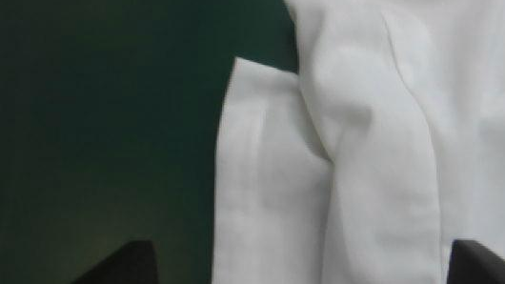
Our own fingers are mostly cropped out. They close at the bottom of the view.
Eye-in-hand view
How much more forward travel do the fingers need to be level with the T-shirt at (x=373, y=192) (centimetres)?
8.0 cm
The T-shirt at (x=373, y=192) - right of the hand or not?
yes
